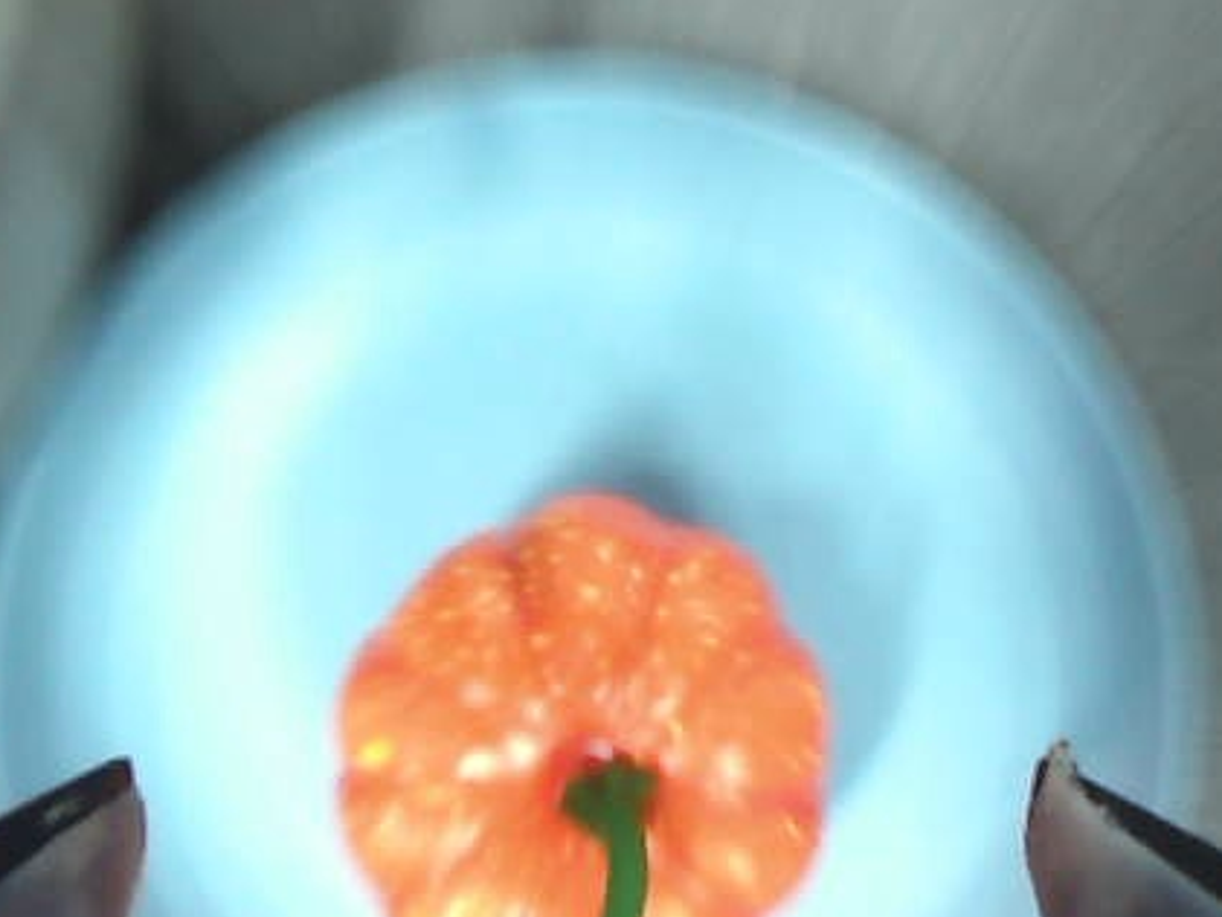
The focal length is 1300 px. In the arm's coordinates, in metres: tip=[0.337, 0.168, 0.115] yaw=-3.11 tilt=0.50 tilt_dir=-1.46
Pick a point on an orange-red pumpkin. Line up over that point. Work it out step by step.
Orange-red pumpkin: pixel (587, 753)
Spot straight below the gripper: (599, 773)
Gap right in the picture ≈ -0.002 m
Gap up in the picture ≈ 0.002 m
Picture right, in the arm's axes = (cos(yaw), sin(yaw)) = (cos(-3.11), sin(-3.11)) = (-1.000, -0.032)
Picture up, in the arm's axes = (-sin(yaw), cos(yaw)) = (0.032, -1.000)
Move = gap right · picture right + gap up · picture up = -0.002 · (-1.000, -0.032) + 0.002 · (0.032, -1.000) = (0.002, -0.002) m
Goal = tip + move = (0.337, 0.168) + (0.002, -0.002) = (0.339, 0.166) m
Distance to move = √(0.002² + (-0.002)²) = 0.003 m
Lined up to begin with (within 0.02 m)? 0.003 < 0.02, so yes
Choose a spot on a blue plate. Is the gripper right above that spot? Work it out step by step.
Blue plate: pixel (512, 317)
Spot straight below the gripper: (599, 773)
Gap right in the picture ≈ -0.018 m
Gap up in the picture ≈ 0.080 m
Picture right, in the arm's axes = (cos(yaw), sin(yaw)) = (cos(-3.11), sin(-3.11)) = (-1.000, -0.032)
Picture up, in the arm's axes = (-sin(yaw), cos(yaw)) = (0.032, -1.000)
Move = gap right · picture right + gap up · picture up = -0.018 · (-1.000, -0.032) + 0.080 · (0.032, -1.000) = (0.021, -0.079) m
Goal = tip + move = (0.337, 0.168) + (0.021, -0.079) = (0.358, 0.089) m
Distance to move = √(0.021² + (-0.079)²) = 0.082 m
Lined up (within 0.02 m)? 0.082 ≥ 0.02, so no
